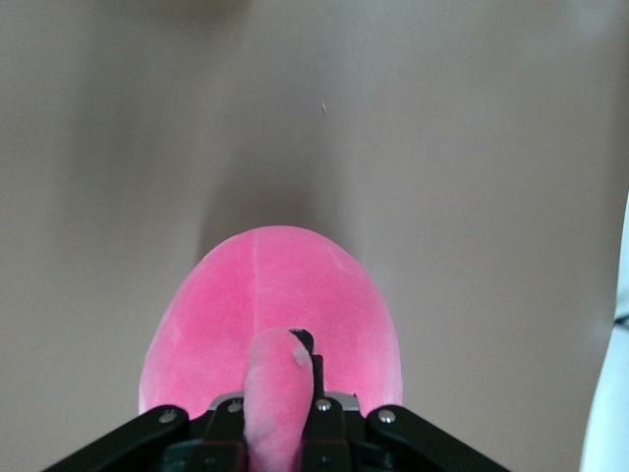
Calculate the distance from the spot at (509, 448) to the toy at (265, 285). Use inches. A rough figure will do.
My estimate is 15 in.
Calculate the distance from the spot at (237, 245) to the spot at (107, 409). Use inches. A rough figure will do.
My estimate is 12 in.
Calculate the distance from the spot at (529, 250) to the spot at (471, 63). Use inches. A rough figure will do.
My estimate is 9 in.
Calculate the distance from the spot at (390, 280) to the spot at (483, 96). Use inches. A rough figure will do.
My estimate is 9 in.
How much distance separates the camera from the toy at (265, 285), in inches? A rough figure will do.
That's 8 in.
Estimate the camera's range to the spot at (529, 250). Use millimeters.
419 mm or so.
